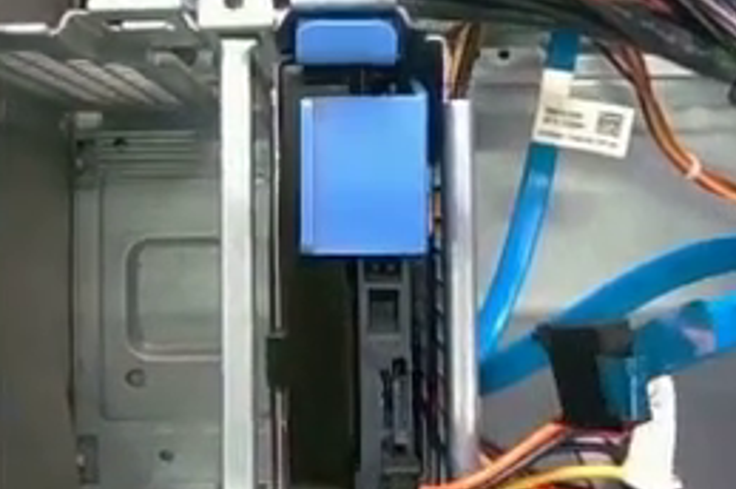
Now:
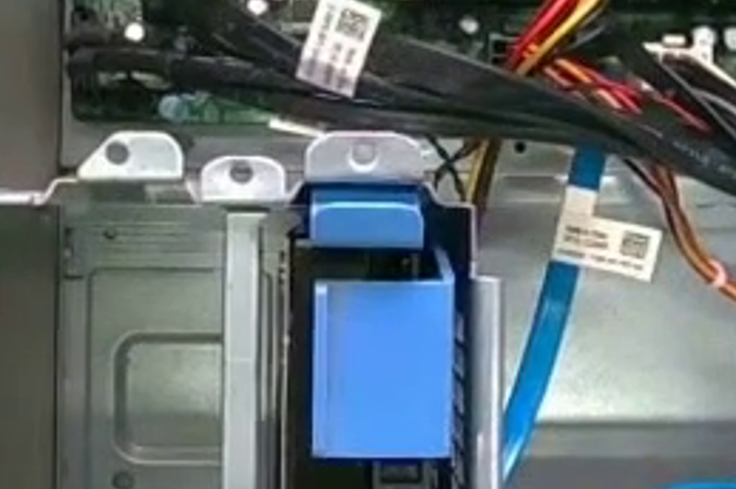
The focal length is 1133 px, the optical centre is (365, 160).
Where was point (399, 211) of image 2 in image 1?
[375, 28]
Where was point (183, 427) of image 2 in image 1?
[189, 326]
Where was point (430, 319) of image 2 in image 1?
[406, 129]
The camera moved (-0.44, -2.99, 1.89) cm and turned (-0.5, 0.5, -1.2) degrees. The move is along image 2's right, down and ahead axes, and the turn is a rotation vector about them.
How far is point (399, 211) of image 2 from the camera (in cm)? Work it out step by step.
In image 1: (375, 28)
Lens distortion: small
Corrected for the turn = (375, 28) rotated by (0.5, -0.5, 1.2) degrees = (368, 18)
Shift in y = 18 − 211 = -193 px
Pixels from centre = 18 − 160 = -142 px
Depth = (focal length × move down − pixels from centre × move ahead) / shift = (1133 × (-2.99) − (-142) × 1.89) / (-193) = (-3387.67 − (-268.38)) / (-193) = -3119.29 / (-193) = 16.2 cm
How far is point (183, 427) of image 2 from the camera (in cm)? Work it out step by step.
In image 1: (189, 326)
Lens distortion: small
Corrected for the turn = (189, 326) rotated by (0.5, -0.5, 1.2) degrees = (176, 312)
Shift in y = 312 − 427 = -115 px
Pixels from centre = 312 − 160 = 152 px
Depth = (focal length × move down − pixels from centre × move ahead) / shift = (1133 × (-2.99) − 152 × 1.89) / (-115) = (-3387.67 − 287.28) / (-115) = -3674.95 / (-115) = 32.0 cm
